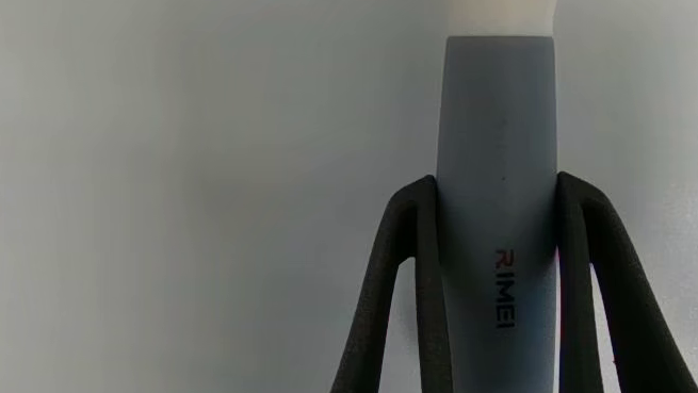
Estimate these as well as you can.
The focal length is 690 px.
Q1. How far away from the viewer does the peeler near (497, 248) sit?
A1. 0.121 m

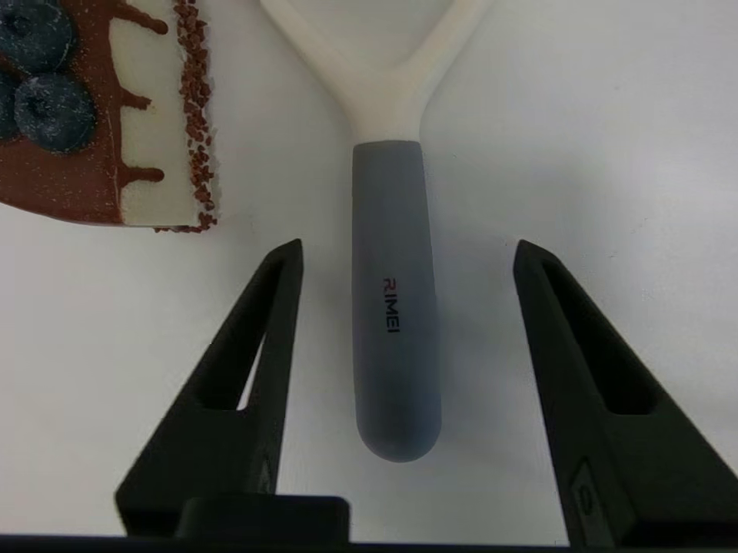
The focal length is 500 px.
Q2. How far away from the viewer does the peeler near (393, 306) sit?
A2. 0.133 m

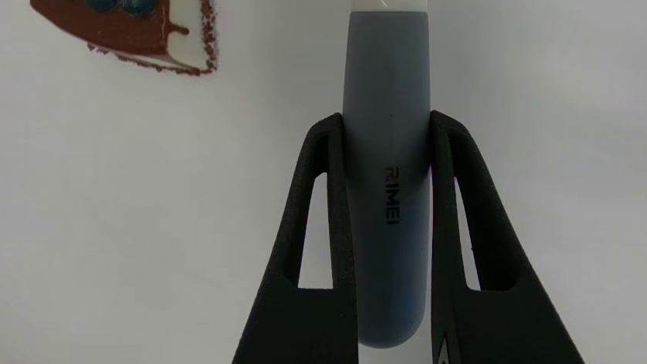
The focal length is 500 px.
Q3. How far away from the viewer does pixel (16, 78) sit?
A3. 0.261 m

